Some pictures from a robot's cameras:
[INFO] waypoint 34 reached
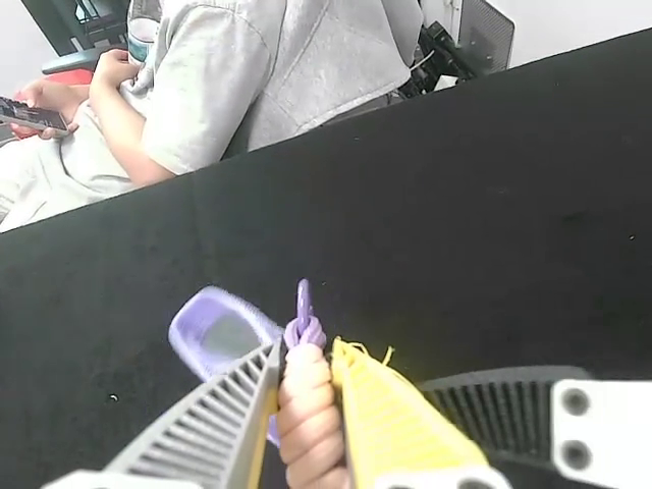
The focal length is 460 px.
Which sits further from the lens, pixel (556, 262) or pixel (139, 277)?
pixel (139, 277)
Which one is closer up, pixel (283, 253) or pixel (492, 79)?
pixel (283, 253)
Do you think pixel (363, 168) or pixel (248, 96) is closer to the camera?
pixel (363, 168)
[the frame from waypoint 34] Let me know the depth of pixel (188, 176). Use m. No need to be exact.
0.57
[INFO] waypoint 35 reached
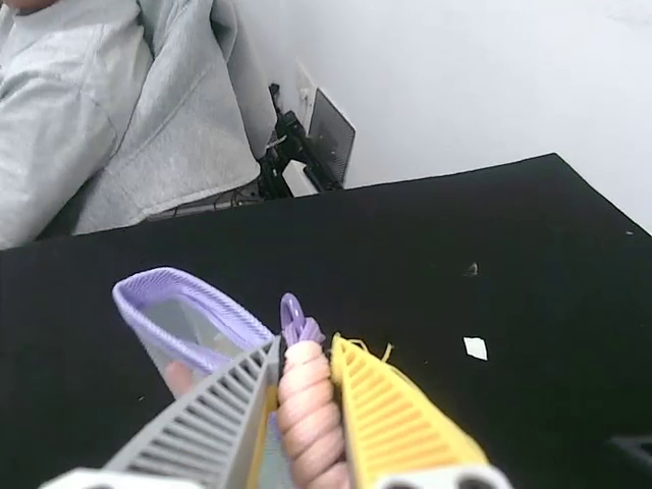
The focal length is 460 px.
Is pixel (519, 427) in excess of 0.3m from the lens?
yes
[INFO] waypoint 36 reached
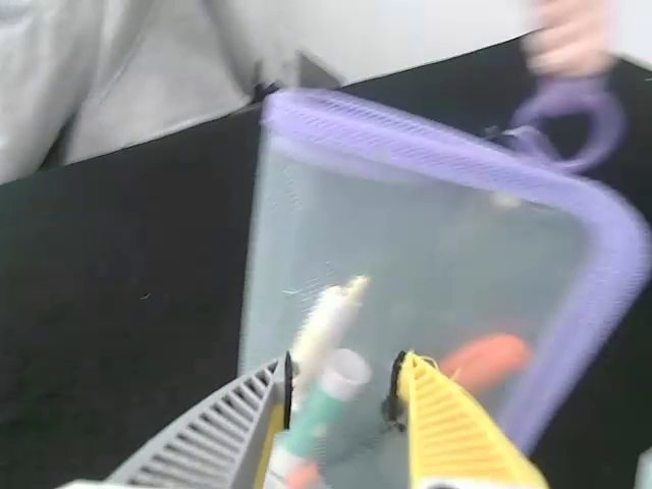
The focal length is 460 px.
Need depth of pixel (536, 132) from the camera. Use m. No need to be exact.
0.51
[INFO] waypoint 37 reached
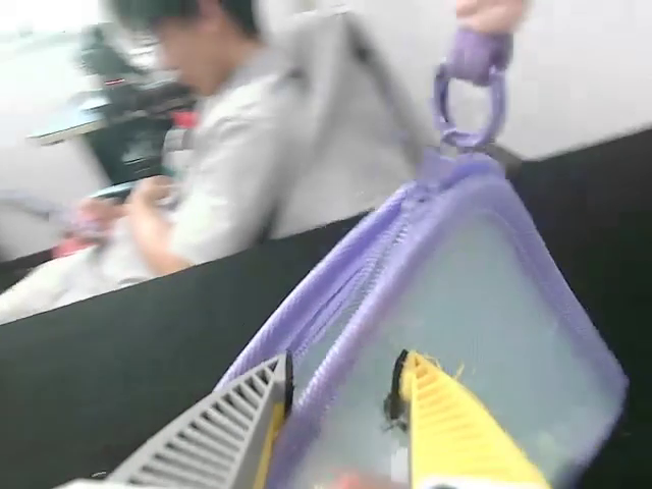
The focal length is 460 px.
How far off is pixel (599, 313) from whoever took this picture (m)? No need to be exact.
0.36
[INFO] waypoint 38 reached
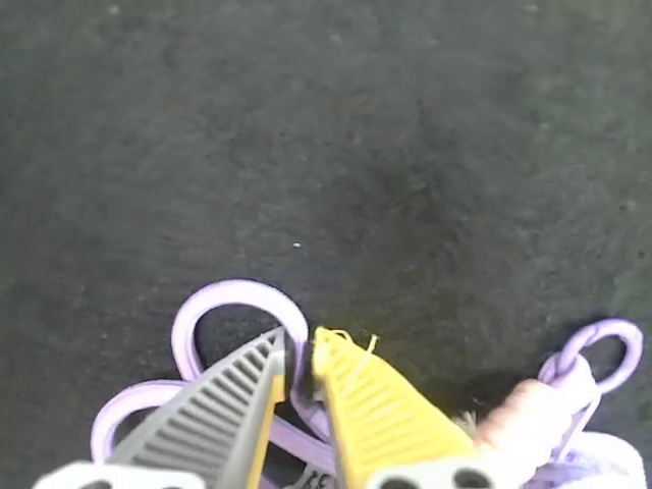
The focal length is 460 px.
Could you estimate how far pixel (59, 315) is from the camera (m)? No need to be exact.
0.13
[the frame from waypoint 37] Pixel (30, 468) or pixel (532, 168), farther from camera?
pixel (532, 168)
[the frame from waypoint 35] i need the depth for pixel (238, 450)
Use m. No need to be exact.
0.09
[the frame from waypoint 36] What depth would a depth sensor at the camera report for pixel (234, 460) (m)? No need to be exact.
0.09
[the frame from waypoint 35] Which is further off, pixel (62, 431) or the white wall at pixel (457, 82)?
white wall at pixel (457, 82)
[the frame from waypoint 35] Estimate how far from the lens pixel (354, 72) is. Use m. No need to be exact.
1.25
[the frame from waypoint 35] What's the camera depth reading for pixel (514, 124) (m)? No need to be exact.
0.83
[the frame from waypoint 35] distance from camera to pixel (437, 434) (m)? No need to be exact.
0.09
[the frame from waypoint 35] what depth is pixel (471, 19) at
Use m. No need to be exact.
0.86
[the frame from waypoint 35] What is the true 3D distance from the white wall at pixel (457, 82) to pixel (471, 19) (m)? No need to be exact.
0.11
